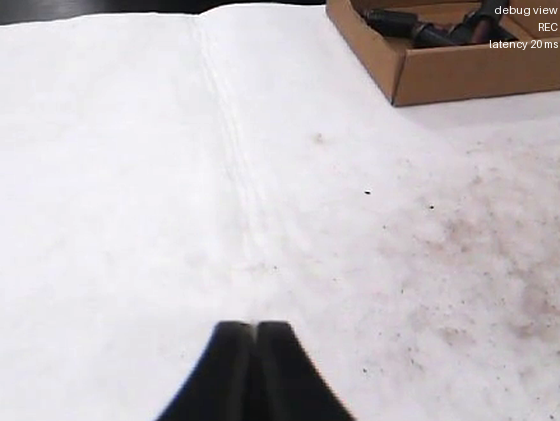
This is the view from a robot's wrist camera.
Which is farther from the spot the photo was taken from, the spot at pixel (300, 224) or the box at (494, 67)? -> The box at (494, 67).
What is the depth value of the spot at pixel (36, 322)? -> 0.271 m.
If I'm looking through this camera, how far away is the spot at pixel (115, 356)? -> 0.260 m.
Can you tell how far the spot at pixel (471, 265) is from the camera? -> 0.316 m.
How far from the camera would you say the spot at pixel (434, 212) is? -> 0.344 m.
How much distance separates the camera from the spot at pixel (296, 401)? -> 0.087 m.
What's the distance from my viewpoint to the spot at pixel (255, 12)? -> 0.524 m.
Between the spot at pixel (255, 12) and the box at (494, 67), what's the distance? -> 0.204 m.
